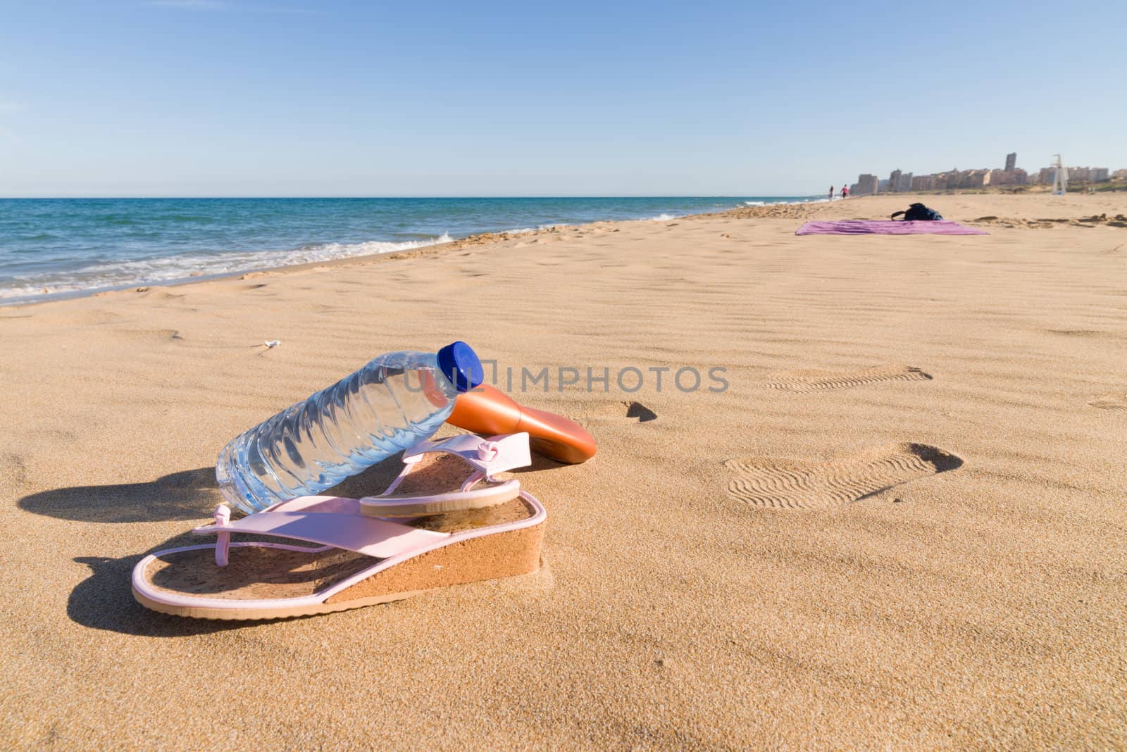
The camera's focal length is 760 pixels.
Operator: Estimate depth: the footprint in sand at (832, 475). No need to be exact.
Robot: 56 cm
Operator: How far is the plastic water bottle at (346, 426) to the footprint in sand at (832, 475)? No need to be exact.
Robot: 35 cm
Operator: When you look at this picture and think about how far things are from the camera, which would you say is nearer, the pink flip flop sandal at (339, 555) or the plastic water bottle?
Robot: The pink flip flop sandal
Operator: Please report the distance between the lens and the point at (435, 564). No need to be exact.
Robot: 42 cm
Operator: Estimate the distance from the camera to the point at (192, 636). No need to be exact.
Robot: 40 cm
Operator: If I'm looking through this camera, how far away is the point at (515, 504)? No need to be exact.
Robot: 46 cm
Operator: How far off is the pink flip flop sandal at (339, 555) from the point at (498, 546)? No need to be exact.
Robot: 10 cm
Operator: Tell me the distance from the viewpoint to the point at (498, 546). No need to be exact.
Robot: 44 cm
